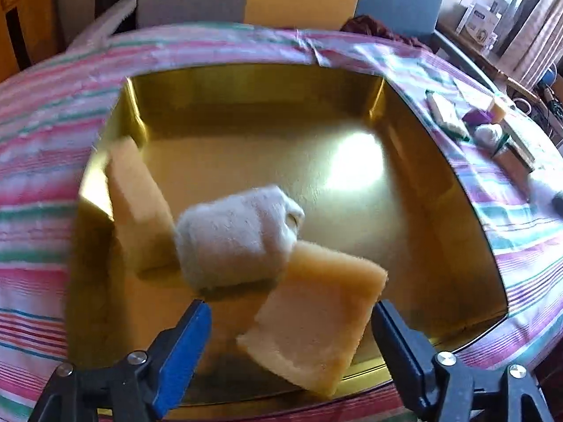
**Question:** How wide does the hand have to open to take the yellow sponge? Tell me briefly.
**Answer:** Somewhere near 5 centimetres.

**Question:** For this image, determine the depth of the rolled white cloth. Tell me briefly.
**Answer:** About 15 centimetres from the camera.

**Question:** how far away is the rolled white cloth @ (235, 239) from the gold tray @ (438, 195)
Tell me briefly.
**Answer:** 18 centimetres or so.

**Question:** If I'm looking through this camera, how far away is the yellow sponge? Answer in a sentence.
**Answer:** I'd estimate 13 centimetres.

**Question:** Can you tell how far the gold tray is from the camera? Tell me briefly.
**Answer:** Roughly 21 centimetres.

